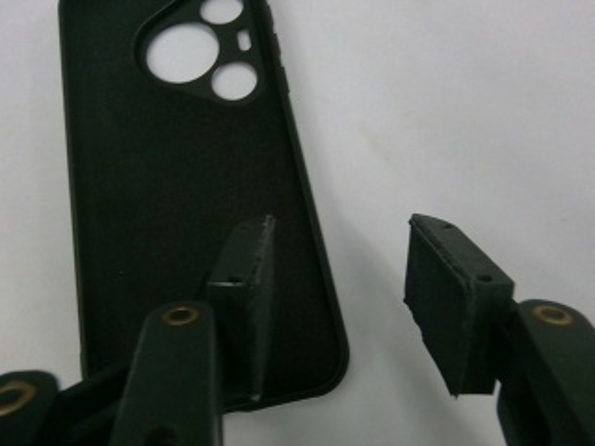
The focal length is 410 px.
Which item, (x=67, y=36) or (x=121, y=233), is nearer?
(x=121, y=233)

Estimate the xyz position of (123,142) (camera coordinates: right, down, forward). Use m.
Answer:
(-0.063, -0.029, 0.148)

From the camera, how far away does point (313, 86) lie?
154 mm

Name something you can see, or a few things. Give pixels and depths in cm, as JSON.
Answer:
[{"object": "case", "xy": [185, 186], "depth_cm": 14.3}]

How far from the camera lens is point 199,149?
147 mm

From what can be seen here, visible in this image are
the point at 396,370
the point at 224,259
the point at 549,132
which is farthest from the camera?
the point at 549,132

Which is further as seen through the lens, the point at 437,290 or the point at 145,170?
the point at 145,170

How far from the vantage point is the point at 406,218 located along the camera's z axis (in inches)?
5.43

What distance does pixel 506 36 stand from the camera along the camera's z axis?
0.158 m

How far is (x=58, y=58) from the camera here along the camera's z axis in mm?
161

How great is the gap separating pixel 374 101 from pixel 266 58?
0.045m

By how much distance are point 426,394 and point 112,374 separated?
9.3 centimetres

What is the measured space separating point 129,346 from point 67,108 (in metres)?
0.091

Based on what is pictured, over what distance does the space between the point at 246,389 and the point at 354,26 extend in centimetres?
14.3

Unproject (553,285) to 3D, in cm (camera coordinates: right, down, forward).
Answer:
(8.4, 2.0, 13.0)

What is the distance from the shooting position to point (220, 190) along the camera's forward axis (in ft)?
0.468

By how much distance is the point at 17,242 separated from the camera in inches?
5.52

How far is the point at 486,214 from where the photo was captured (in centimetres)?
13.7
